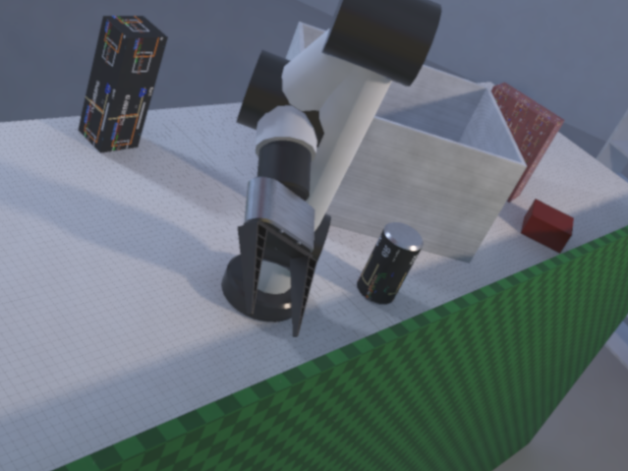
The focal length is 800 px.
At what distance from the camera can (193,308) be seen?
1109 millimetres

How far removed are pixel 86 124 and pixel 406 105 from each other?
61.5 centimetres

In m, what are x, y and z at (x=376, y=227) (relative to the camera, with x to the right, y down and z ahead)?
(0.110, -0.014, 1.399)

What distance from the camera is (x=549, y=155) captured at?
6.574ft

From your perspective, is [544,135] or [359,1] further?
[544,135]

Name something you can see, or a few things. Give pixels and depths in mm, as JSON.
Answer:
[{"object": "can", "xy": [389, 263], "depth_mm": 1210}, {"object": "box", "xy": [547, 225], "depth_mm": 1588}]

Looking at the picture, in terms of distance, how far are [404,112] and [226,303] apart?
64.5 centimetres

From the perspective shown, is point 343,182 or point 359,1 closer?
point 359,1

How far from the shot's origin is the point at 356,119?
90.1 centimetres

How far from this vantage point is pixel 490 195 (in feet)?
4.48

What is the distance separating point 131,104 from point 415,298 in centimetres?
55.4

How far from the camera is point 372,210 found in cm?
137.7

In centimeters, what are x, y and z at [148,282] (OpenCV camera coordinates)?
(-22.7, 6.5, 111.9)

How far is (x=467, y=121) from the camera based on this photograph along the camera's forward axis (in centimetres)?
161.1

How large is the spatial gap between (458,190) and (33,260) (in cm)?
68.5

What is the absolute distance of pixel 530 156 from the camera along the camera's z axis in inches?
64.94

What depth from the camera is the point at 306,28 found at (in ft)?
4.87
